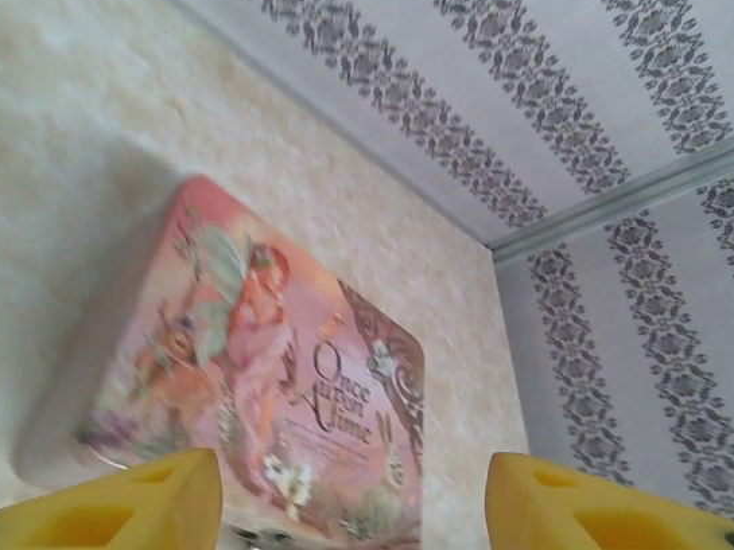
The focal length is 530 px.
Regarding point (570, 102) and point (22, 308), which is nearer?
point (22, 308)

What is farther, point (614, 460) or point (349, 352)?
point (614, 460)

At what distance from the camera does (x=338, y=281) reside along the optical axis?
15.43 inches

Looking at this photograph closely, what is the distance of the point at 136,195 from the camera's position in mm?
381

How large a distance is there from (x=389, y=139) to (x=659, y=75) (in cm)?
34.0

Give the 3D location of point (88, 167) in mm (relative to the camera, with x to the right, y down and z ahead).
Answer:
(-192, -74, 358)

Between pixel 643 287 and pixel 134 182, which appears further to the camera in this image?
pixel 643 287

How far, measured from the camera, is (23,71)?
34.5 centimetres

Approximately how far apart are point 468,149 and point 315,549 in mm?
592

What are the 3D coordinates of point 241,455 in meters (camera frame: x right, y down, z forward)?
(-0.065, 0.094, 0.271)

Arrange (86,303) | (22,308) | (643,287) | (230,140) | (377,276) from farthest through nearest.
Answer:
(643,287)
(377,276)
(230,140)
(86,303)
(22,308)

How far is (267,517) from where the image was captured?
27.0 centimetres

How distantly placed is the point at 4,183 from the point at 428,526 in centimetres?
45.4

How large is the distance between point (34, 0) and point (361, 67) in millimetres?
342

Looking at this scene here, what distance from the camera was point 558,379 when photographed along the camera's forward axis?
0.828 metres

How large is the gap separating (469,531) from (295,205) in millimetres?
389

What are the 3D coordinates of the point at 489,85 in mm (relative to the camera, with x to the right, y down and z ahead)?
(150, -233, 660)

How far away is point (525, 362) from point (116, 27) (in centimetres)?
72.3

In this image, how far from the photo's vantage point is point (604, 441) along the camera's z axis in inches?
29.74

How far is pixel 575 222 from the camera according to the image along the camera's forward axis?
0.885 meters

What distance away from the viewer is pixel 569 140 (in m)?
0.754

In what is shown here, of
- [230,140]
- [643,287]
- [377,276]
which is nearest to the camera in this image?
[230,140]

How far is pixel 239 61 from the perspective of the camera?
0.542 metres
